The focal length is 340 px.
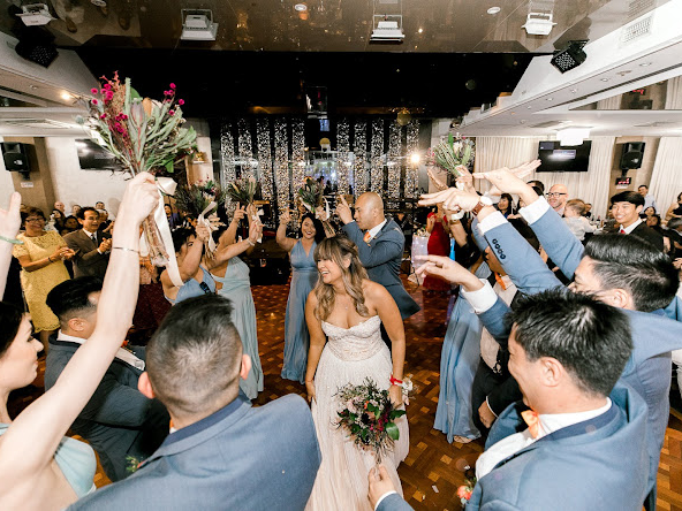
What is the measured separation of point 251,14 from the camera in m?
3.44

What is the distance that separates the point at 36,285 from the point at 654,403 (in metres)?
5.08

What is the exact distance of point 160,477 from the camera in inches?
29.4

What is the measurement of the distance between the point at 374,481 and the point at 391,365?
1.21 meters

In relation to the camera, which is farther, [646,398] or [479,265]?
[479,265]

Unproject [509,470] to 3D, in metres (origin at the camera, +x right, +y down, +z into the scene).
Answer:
(0.39, 0.49, 0.78)

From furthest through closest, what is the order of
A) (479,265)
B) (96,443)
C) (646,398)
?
(479,265)
(96,443)
(646,398)

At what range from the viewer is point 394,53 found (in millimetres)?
4746

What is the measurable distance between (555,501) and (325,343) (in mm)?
1824

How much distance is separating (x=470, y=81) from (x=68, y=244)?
655 cm

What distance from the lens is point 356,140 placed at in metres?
11.2

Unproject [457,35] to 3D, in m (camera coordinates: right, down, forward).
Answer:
(1.34, -2.53, 3.94)

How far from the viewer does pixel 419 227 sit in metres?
8.67

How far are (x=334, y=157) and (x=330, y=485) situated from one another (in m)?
10.6

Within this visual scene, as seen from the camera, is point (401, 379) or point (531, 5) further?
point (531, 5)

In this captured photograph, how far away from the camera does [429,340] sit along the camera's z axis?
447 cm

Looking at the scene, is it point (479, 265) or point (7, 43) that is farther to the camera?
point (7, 43)

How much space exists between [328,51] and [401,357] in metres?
4.06

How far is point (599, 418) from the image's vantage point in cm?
83

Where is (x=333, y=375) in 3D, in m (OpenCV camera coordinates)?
(-0.05, 0.76, 2.18)

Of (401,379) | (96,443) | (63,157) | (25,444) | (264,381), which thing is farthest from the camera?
(63,157)

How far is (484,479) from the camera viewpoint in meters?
0.83

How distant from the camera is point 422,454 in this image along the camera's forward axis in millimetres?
2598
